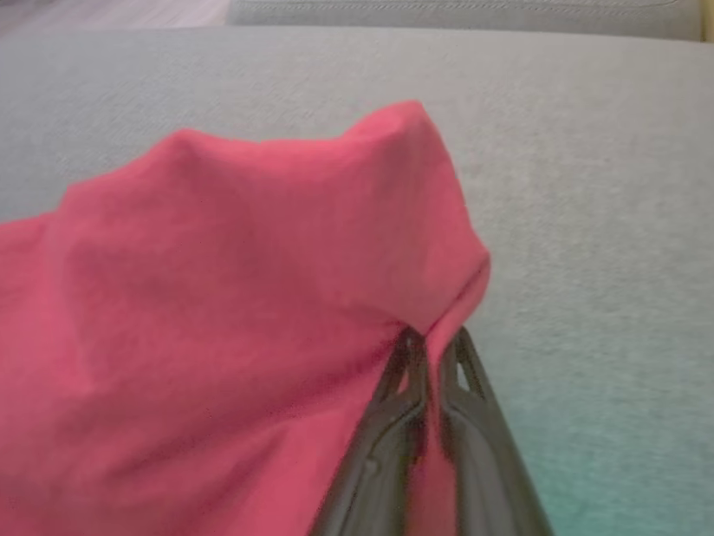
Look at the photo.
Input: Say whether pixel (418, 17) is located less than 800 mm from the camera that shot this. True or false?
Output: True
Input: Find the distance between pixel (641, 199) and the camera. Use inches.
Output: 6.7
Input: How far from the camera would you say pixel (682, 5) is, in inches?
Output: 15.7
